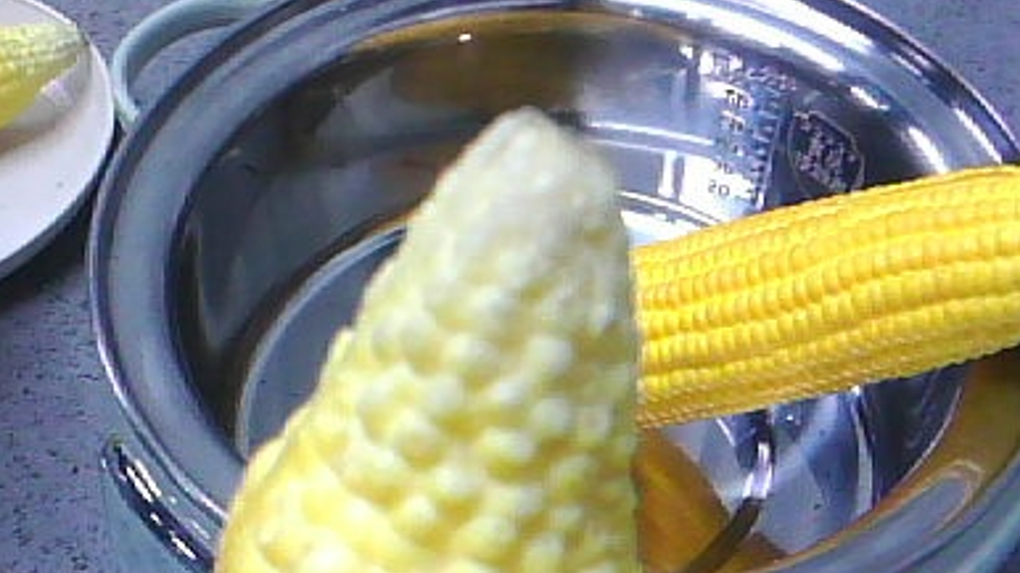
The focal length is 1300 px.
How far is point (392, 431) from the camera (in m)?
0.098
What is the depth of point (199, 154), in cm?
35.7
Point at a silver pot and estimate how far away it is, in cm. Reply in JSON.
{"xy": [735, 88], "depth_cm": 39.3}
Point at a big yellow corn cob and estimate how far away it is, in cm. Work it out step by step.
Position in the image: (770, 307)
Edge pixels: (914, 184), (953, 359)
Span in the image = √((953 − 914)² + (359 − 184)²) = 179 px
Real span ≈ 4.3 cm
Depth = focal length × real span / span in the image = 1300 × 4.3 / 179 = 31.2 cm
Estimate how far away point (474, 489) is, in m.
0.097
